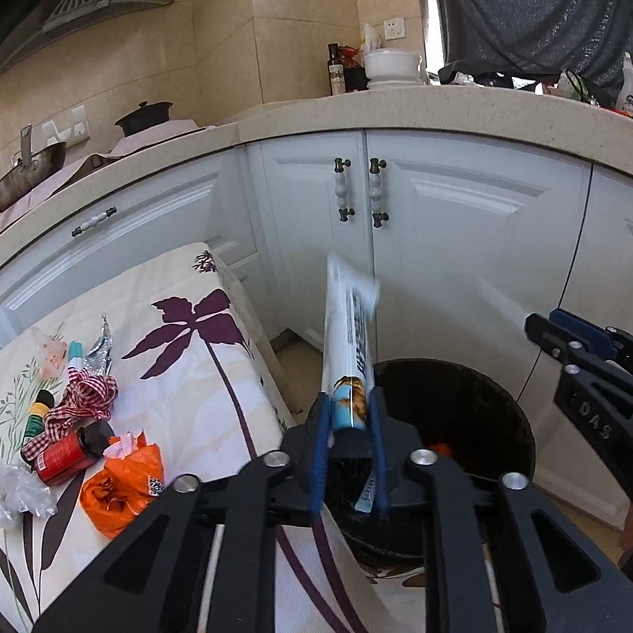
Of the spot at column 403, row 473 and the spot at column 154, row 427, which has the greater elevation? spot at column 403, row 473
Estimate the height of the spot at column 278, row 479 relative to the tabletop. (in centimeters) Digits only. 5.3
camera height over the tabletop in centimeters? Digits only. 12.9
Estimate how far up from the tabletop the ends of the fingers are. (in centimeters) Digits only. 2.0
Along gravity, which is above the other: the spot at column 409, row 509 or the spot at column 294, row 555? spot at column 409, row 509
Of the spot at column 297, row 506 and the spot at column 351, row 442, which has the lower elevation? spot at column 351, row 442
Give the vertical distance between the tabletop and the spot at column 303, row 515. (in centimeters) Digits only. 5.4
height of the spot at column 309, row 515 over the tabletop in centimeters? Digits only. 5.4
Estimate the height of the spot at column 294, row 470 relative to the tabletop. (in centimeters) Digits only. 5.1
